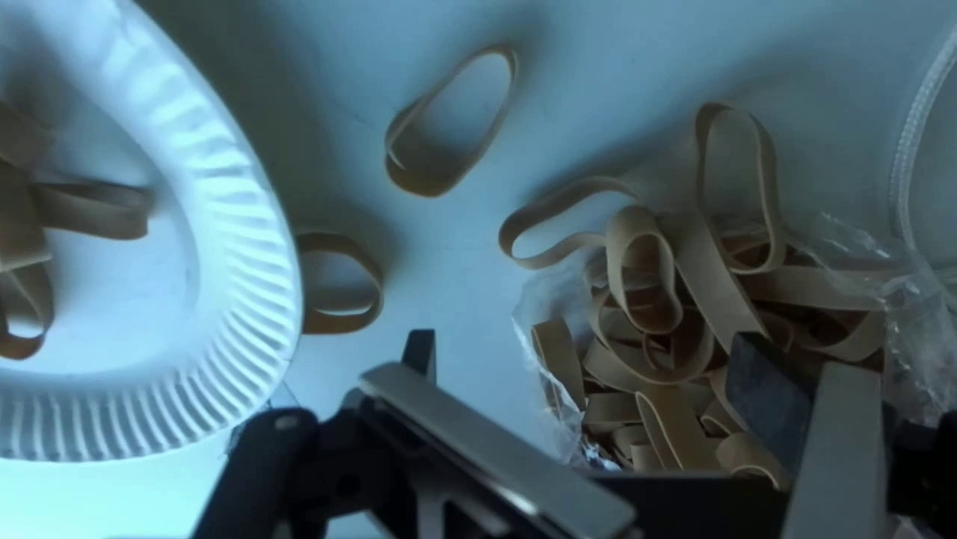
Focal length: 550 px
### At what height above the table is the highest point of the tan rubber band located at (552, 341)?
0.030 meters.

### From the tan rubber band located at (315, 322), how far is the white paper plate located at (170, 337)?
0.062 meters.

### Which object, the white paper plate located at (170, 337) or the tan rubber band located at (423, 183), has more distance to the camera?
The white paper plate.

